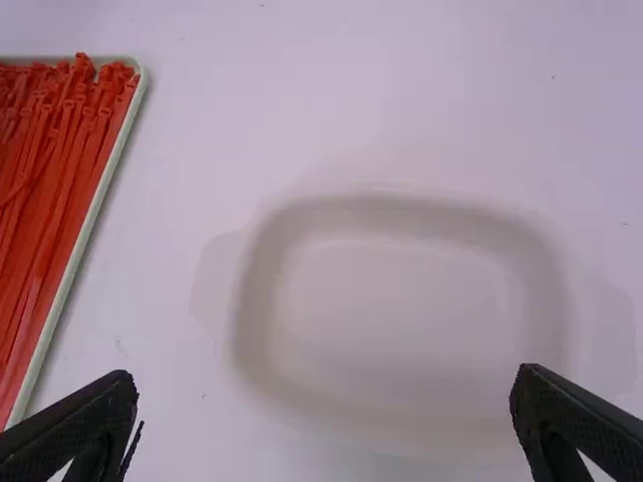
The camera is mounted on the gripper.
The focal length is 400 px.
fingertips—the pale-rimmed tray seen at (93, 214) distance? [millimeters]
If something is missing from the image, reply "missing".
287 mm
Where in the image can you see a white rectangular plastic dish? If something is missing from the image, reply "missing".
(401, 302)
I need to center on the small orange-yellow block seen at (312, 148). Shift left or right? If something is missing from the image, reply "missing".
missing
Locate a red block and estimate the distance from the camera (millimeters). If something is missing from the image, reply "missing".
missing
